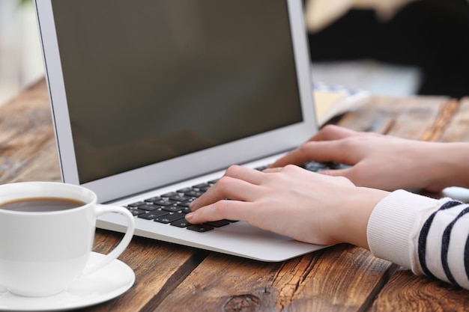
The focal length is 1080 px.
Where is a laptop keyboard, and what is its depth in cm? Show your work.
Location: (185, 196)
Edges: (134, 215), (348, 166)
Size in pixels = sqrt((348 - 134)^2 + (215 - 166)^2) = 220 px
Real size: about 21.3 cm
Distance = focal length * real size / size in pixels = 1080 * 21.3 / 220 = 104.6 cm
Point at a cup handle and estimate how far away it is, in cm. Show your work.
Location: (123, 241)
Edges: (95, 271), (123, 207)
Size in pixels = sqrt((123 - 95)^2 + (271 - 207)^2) = 70 px
Real size: about 5.6 cm
Distance = focal length * real size / size in pixels = 1080 * 5.6 / 70 = 86.4 cm
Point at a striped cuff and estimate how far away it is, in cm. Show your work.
Location: (398, 227)
Edges: (389, 260), (410, 192)
Size in pixels = sqrt((410 - 389)^2 + (260 - 192)^2) = 71 px
Real size: about 6.0 cm
Distance = focal length * real size / size in pixels = 1080 * 6.0 / 71 = 91.3 cm
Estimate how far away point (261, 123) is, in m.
1.230
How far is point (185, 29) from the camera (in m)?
1.141
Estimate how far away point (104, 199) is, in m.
1.066
